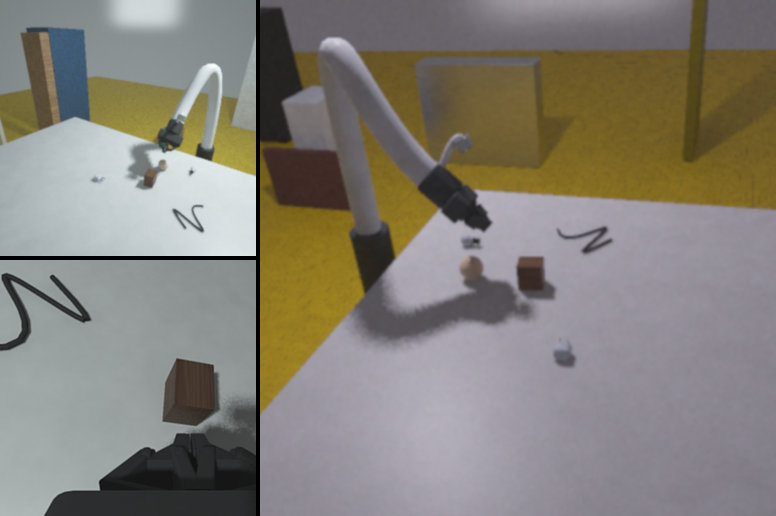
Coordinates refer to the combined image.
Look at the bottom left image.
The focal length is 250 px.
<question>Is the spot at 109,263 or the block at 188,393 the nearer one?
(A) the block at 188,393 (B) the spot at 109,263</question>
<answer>A</answer>
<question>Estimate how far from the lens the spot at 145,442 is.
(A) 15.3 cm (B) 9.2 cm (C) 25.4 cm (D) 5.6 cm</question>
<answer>C</answer>
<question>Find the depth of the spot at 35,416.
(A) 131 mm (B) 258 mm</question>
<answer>B</answer>
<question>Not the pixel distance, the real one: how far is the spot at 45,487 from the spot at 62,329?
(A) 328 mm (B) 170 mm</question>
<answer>B</answer>
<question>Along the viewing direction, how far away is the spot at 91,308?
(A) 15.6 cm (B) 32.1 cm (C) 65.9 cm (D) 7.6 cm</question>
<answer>B</answer>
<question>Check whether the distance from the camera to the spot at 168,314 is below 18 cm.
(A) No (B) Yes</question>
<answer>A</answer>
